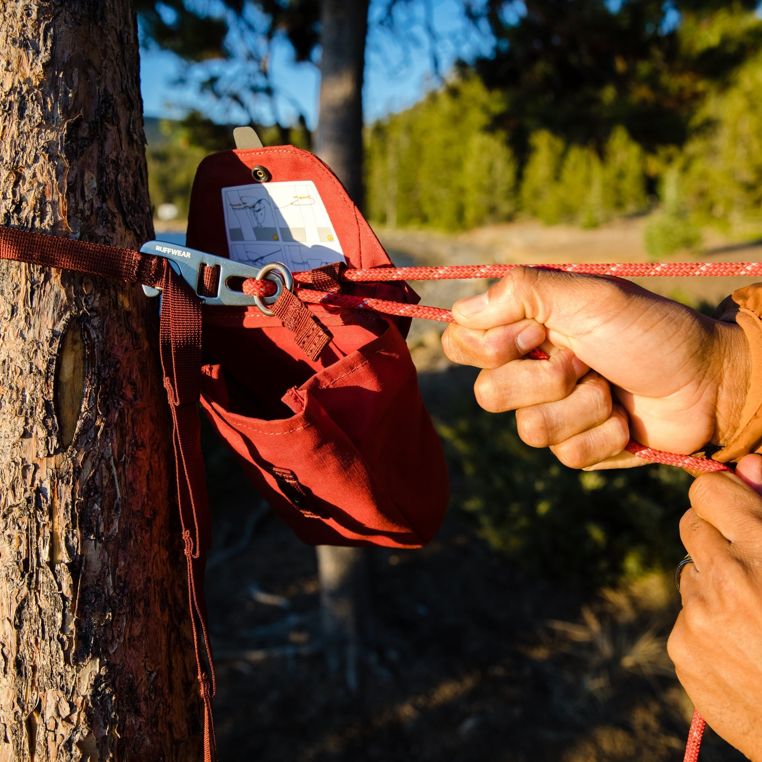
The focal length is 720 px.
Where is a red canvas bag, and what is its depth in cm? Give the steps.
Pixel: (330, 399)
Endpoints: (235, 152), (378, 543)
Span in the image = sqrt((378 - 235)^2 + (543 - 152)^2) = 416 px
True span: about 21.7 cm
Depth = focal length * true span / span in the image = 720 * 21.7 / 416 = 37.6 cm
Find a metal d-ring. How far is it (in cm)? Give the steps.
Pixel: (277, 279)
Endpoints: (263, 313), (282, 262)
Span in the image = sqrt((282 - 263)^2 + (313 - 262)^2) = 54 px
True span: about 2.7 cm
Depth = focal length * true span / span in the image = 720 * 2.7 / 54 = 36.0 cm
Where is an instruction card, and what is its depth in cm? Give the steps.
Pixel: (279, 226)
Endpoints: (223, 205), (340, 244)
Span in the image = sqrt((340 - 223)^2 + (244 - 205)^2) = 123 px
True span: about 6.7 cm
Depth = focal length * true span / span in the image = 720 * 6.7 / 123 = 39.2 cm
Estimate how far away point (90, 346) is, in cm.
32.8
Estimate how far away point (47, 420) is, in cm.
31.8
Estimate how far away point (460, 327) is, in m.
0.371
